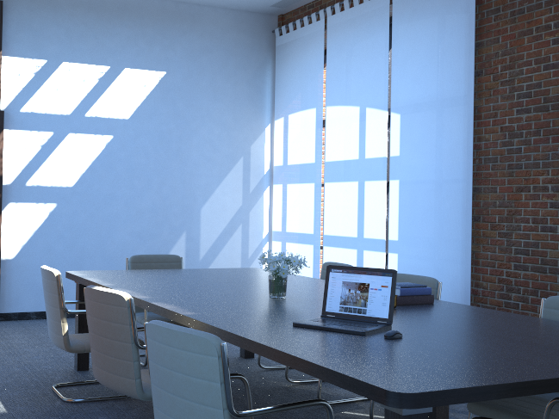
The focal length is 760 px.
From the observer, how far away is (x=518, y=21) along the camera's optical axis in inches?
261

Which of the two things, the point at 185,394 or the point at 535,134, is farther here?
the point at 535,134

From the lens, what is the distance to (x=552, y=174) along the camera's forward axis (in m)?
6.30

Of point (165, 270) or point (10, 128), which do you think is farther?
point (10, 128)

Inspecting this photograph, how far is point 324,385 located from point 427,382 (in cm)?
354

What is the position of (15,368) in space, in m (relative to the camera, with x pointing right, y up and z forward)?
(-2.19, -1.32, 6.22)

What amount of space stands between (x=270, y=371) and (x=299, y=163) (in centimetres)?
378

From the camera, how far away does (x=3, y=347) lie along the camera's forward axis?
7122 mm

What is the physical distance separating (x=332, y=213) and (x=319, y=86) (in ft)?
5.16

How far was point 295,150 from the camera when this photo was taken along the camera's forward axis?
977 centimetres

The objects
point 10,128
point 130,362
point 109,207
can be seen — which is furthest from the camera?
point 109,207

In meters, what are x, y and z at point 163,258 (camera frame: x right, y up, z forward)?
(-1.08, -0.45, 7.03)

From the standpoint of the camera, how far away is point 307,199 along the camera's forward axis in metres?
9.49

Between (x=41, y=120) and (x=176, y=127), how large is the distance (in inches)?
67.1

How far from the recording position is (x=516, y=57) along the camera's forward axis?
665cm

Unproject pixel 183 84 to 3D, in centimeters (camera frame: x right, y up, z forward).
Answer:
(-124, 161, 974)

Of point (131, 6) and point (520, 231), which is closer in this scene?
point (520, 231)

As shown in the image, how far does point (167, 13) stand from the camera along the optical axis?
9.62 m

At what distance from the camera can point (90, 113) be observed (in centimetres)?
915

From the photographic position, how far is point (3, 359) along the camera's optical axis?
6578mm

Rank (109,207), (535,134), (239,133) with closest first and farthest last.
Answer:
(535,134)
(109,207)
(239,133)

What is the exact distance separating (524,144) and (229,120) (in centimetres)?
448

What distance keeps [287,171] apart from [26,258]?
3444 millimetres
